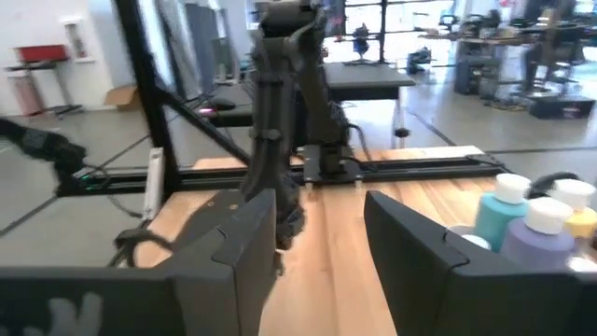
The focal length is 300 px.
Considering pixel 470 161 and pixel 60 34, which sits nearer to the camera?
pixel 470 161

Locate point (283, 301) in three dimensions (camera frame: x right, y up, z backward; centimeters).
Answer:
(-1.7, -17.2, -39.2)

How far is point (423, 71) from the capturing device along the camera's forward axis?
510.1 centimetres

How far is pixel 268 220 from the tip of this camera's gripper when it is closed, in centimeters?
2.8

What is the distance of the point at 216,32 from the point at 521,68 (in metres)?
4.228

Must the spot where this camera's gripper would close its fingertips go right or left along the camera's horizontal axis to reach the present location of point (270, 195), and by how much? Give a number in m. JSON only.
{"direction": "left", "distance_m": 0.019}

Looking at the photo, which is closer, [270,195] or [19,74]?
[270,195]

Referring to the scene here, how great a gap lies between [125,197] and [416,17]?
5166 mm

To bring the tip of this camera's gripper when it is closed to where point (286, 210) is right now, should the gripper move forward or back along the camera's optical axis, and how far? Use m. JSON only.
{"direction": "forward", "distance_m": 0.230}

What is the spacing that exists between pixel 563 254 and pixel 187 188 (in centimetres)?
63.9

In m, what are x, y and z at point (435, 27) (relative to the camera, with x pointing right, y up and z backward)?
(2.178, 2.217, -4.680)

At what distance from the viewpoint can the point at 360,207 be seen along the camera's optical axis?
58.1cm

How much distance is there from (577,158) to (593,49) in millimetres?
1918

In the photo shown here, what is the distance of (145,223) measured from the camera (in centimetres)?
57.1

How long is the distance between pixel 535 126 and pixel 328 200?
12.503ft

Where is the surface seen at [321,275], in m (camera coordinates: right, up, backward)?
(0.036, -0.151, -0.428)

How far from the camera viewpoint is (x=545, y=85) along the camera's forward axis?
12.228 feet

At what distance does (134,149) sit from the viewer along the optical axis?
3.271 meters

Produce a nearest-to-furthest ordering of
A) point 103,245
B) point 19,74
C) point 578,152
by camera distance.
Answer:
1. point 103,245
2. point 578,152
3. point 19,74

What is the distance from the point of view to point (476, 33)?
14.099ft

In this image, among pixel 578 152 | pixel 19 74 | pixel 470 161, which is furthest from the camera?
pixel 19 74

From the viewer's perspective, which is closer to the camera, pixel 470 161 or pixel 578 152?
pixel 470 161

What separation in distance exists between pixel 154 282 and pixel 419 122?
398.5 centimetres

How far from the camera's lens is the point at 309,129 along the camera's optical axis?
1.997 ft

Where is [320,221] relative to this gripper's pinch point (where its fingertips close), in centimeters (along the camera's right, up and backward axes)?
(3.4, -7.6, -43.9)

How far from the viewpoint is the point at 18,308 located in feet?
0.119

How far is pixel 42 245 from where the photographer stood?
1.811 m
